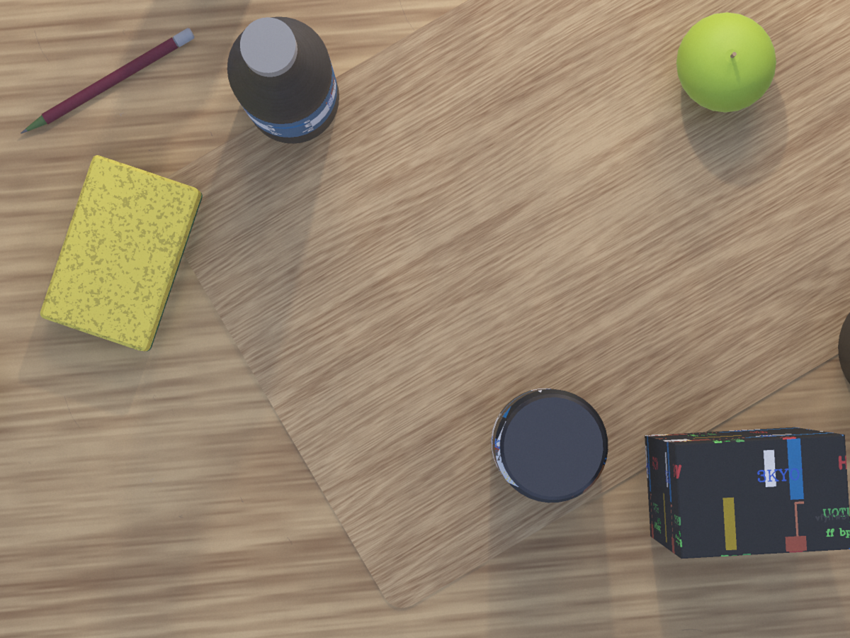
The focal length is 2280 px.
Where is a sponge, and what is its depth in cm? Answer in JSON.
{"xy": [121, 254], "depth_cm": 142.8}
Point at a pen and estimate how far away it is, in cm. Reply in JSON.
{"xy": [112, 79], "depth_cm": 145.4}
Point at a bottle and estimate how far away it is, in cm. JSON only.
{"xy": [284, 79], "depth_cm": 126.6}
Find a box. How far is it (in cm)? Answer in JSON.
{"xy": [748, 492], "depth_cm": 127.9}
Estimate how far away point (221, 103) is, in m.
1.46
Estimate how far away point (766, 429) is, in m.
1.45
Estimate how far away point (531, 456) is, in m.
1.35
